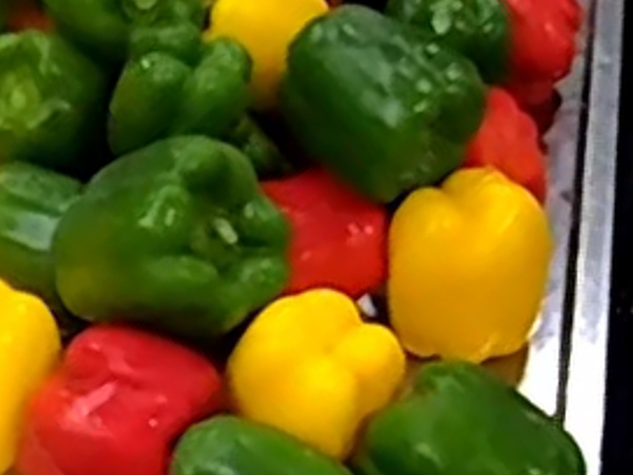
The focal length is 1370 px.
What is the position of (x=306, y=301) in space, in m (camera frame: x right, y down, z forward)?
(-0.005, 0.033, 0.706)

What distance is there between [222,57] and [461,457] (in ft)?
0.844

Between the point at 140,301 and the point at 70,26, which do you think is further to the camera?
the point at 70,26

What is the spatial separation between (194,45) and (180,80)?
0.109ft

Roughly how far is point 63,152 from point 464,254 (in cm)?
24.0

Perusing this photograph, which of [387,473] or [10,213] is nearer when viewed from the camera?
[387,473]

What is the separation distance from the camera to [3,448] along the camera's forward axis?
2.280 ft

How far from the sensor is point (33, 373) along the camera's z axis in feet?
2.313

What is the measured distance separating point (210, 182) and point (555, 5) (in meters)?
0.376

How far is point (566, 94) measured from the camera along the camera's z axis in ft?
3.340

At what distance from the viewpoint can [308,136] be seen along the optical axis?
0.797 meters

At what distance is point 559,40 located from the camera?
965mm

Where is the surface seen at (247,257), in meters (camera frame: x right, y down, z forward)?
(-0.036, 0.010, 0.710)

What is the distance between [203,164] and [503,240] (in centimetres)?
17.9

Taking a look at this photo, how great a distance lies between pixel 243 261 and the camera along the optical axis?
70.7cm

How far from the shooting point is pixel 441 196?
2.545ft

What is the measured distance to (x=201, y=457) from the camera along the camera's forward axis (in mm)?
646

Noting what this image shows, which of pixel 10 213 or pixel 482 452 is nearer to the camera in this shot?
pixel 482 452

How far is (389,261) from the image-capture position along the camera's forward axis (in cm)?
79.7

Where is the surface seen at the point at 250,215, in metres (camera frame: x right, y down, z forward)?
(-0.035, -0.012, 0.715)

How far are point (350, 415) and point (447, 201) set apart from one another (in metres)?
0.150
